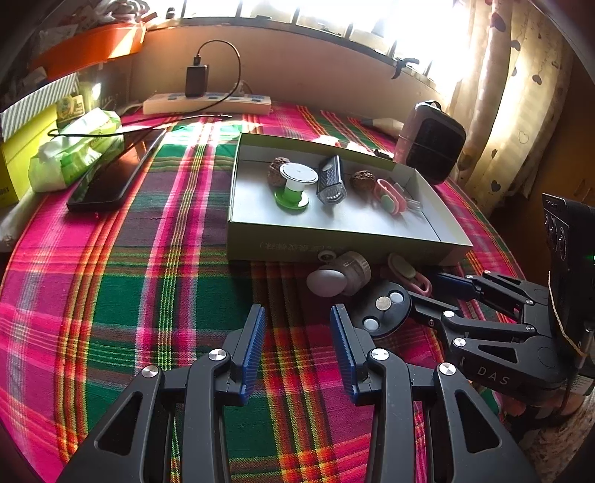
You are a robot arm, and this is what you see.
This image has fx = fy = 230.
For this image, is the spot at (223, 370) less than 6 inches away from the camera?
Yes
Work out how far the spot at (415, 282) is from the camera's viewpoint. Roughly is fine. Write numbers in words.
Seven inches
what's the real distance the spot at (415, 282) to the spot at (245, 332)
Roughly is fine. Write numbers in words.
Five inches
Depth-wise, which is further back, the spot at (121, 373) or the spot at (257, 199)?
The spot at (257, 199)
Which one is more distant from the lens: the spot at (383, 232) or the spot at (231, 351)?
The spot at (383, 232)
